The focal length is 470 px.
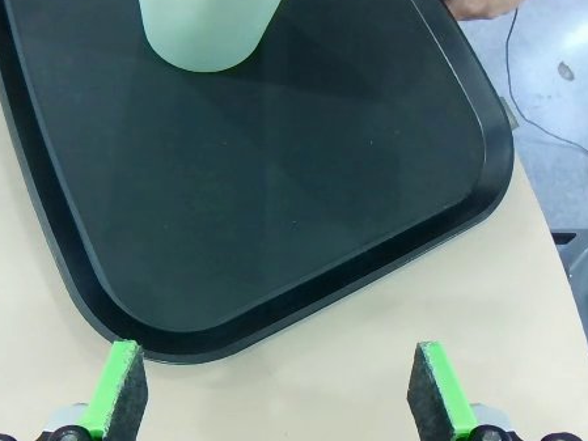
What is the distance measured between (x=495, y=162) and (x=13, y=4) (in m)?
0.312

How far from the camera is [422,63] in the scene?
0.928ft

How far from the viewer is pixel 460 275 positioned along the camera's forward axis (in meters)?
0.267

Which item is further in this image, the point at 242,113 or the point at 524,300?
the point at 524,300

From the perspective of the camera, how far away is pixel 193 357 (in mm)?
210

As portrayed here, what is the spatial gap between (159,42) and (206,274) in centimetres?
12.3

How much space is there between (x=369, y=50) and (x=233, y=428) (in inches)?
9.02

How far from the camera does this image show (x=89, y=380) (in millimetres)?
209

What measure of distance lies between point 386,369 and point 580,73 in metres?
1.600

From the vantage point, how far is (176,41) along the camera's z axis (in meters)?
0.217

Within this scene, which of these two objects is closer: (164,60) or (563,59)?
(164,60)

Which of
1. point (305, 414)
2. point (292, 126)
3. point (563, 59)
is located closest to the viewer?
point (305, 414)

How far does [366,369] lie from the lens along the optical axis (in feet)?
0.799

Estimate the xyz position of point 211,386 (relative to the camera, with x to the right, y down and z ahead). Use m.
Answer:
(-0.041, 0.082, 0.223)

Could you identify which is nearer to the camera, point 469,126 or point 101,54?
point 101,54

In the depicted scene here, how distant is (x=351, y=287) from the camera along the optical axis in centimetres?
23.5

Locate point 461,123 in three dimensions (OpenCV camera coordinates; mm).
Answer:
(106, -62, 282)

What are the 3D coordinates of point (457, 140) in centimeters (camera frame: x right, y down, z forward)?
(10.1, -5.0, 27.9)

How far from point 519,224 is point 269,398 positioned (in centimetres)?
19.0

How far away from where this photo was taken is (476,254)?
272 millimetres

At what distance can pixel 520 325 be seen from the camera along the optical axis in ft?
0.894

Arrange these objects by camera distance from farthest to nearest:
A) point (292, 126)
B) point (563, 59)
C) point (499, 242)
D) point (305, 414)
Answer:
1. point (563, 59)
2. point (499, 242)
3. point (292, 126)
4. point (305, 414)

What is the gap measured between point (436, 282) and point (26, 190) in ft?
0.753
